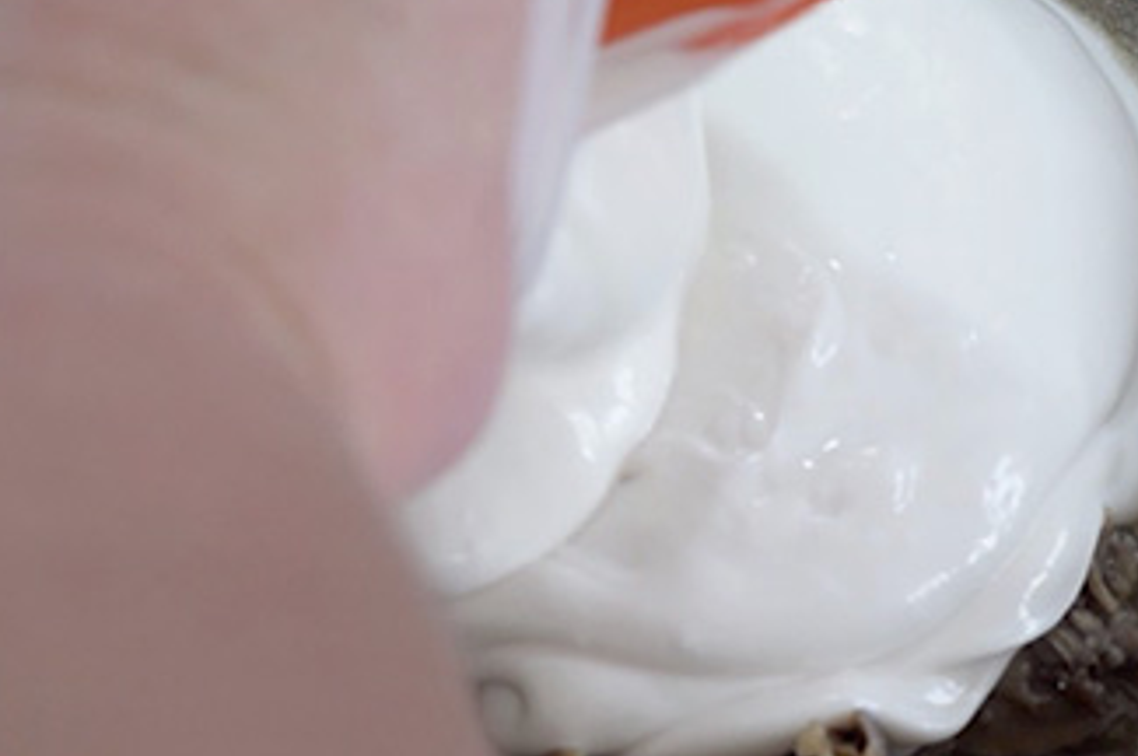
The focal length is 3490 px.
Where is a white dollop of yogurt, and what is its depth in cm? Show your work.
Position in the image: (817, 383)
Endpoints: (530, 754), (1097, 33)
Apparent span = √((1097 - 530)² + (754 - 33)²) = 917 px
Real span ≈ 15.0 cm
Depth = focal length × real span / apparent span = 3490 × 15.0 / 917 = 57.1 cm
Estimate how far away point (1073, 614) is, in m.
0.60
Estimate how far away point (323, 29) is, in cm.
38.1
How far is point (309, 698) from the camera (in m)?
0.35
